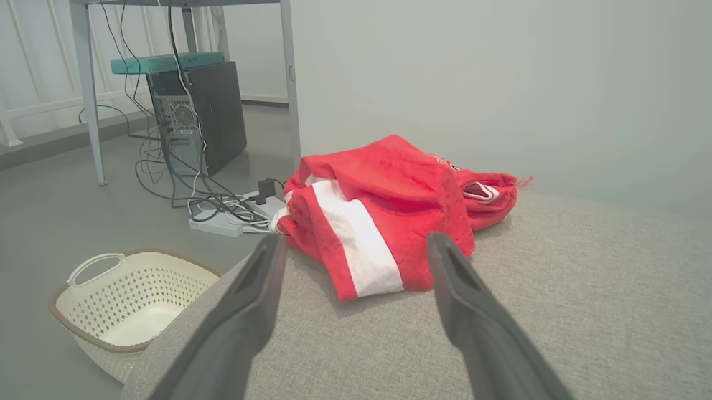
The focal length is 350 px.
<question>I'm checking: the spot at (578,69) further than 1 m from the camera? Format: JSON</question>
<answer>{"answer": false}</answer>
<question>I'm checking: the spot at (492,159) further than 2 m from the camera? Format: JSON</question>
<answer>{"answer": false}</answer>
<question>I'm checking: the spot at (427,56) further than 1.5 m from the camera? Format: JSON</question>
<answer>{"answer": false}</answer>
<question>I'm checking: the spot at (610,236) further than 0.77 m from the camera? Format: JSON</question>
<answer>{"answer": false}</answer>
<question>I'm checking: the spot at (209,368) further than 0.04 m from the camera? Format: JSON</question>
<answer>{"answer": true}</answer>
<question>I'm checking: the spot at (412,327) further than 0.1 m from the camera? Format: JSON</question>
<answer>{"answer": true}</answer>
